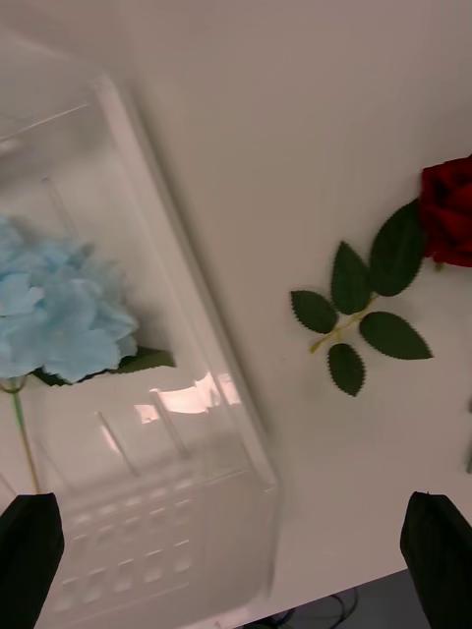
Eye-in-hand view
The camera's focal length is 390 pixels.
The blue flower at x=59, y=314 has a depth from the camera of 21.8 centimetres.
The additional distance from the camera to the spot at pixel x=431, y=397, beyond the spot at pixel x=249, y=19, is 11.1 centimetres.
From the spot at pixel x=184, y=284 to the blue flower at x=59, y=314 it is 7.9 centimetres.
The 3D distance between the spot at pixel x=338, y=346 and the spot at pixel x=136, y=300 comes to 16.7 centimetres.
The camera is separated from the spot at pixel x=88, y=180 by 26.3 centimetres.
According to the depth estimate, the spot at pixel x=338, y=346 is 31.9 centimetres from the camera.
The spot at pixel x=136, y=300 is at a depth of 29.4 centimetres.
